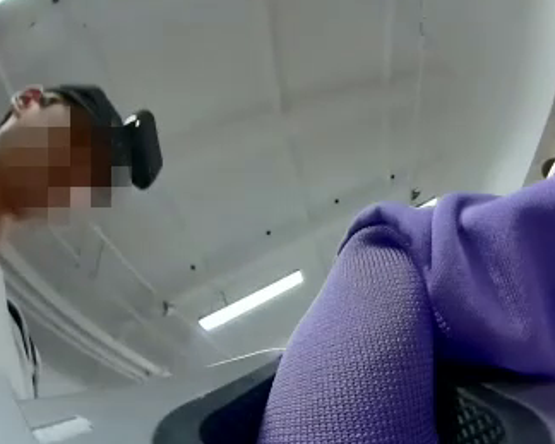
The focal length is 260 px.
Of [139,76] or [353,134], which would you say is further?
[353,134]

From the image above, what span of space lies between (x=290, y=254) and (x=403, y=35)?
10.547ft

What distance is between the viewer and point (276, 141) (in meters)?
2.790

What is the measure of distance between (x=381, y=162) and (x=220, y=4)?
108.22 inches

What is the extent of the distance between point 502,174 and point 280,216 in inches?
129.99

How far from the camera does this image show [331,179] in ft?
10.910

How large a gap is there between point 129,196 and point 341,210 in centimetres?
259.1

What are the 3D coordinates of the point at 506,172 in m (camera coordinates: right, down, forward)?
(3.212, -0.745, 2.719)

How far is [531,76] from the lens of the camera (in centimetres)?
182.9

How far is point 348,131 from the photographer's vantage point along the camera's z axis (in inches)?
118.39

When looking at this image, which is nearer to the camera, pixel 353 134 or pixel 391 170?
pixel 353 134

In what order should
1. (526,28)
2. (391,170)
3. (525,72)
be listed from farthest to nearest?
(391,170) → (525,72) → (526,28)

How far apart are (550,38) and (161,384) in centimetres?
583.8

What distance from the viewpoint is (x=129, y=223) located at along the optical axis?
8.907ft

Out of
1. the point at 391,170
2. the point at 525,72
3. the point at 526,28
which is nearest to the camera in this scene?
the point at 526,28

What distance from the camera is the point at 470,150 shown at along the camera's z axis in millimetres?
3206

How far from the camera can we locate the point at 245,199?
3.069 m

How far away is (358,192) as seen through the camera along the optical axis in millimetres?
3643

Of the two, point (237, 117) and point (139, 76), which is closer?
point (139, 76)

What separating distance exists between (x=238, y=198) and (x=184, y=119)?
1.037 m

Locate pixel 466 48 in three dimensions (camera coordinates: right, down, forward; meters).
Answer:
(2.420, -2.451, 2.498)

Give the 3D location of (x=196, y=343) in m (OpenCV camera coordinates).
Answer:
(-1.267, 1.771, 3.761)

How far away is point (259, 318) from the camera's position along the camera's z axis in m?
3.914
